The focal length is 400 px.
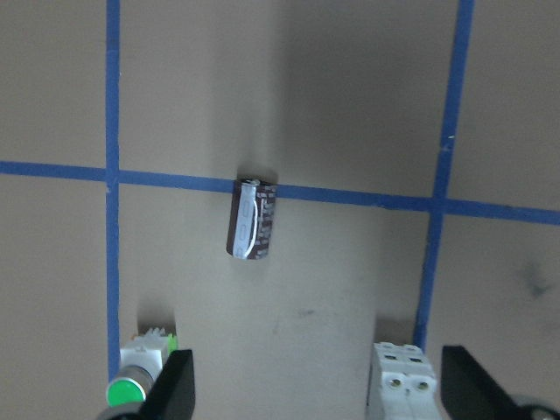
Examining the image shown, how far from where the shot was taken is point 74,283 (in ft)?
1.076

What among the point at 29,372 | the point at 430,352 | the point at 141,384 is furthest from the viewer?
the point at 29,372

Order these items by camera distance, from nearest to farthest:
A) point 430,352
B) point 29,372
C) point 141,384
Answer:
1. point 141,384
2. point 430,352
3. point 29,372

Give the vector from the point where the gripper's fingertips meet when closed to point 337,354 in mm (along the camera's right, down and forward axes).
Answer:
(31, 57, 161)

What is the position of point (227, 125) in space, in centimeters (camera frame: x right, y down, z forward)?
(-4.1, -6.2, 29.8)

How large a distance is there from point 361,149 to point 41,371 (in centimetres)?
32.4

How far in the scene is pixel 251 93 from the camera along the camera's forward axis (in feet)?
0.960

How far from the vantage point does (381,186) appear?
297mm

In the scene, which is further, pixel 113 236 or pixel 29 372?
pixel 29 372

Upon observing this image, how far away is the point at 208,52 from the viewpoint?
29.0cm

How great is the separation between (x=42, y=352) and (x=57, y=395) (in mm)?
41

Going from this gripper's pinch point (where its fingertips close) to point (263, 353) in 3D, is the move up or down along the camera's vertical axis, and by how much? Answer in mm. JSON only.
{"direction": "down", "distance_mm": 58}

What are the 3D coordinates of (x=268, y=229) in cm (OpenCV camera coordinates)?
(-1.2, 1.5, 29.8)

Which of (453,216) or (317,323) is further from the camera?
(317,323)

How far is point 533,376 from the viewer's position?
314 mm

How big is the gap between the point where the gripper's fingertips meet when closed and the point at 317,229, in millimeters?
152

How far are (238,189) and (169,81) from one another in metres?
0.094

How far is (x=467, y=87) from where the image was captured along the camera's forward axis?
281mm

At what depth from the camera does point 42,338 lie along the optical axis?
339mm

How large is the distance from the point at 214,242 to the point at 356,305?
0.394 ft

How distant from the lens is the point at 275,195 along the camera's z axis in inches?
11.74

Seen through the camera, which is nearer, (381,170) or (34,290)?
(381,170)

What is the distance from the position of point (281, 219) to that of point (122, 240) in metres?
0.126

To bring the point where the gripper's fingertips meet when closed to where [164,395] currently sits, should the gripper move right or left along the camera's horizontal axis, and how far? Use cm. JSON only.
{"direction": "left", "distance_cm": 4.6}

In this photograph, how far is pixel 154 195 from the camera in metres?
0.311

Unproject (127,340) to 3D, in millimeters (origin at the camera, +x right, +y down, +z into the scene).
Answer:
(-129, 108, 333)

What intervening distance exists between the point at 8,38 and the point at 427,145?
31.8 centimetres
